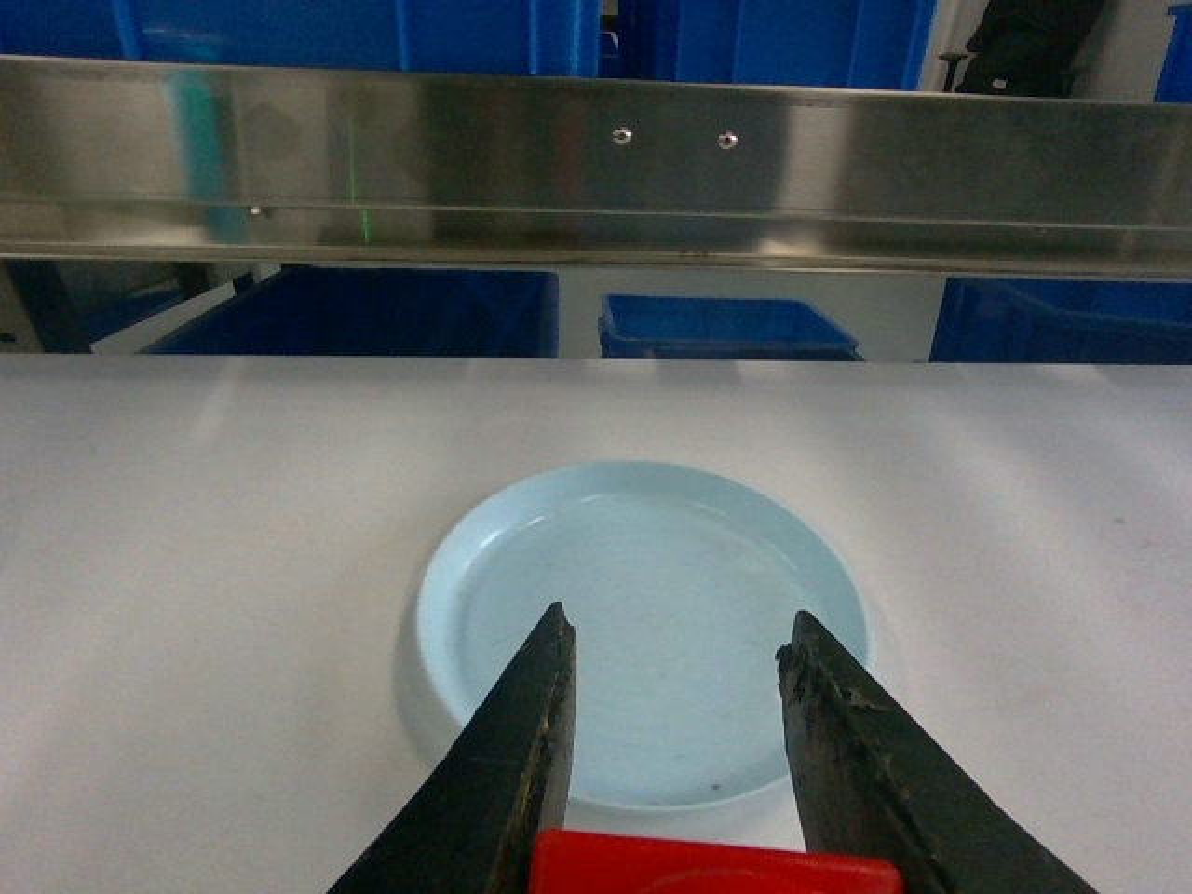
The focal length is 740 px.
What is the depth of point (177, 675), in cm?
29.5
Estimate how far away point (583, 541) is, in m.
0.356
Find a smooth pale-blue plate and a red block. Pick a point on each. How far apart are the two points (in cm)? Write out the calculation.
Smooth pale-blue plate: at (643, 636), depth ≈ 31.2 cm
Red block: at (717, 866), depth ≈ 6.2 cm
Offset across the image ≈ 3.9 cm
Depth offset = 31.2 - 6.2 = 25.0 cm
Distance = √(offset across the image² + depth offset²) = √(3.9² + 25.0²) = 25.3 cm
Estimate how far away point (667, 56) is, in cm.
79.4
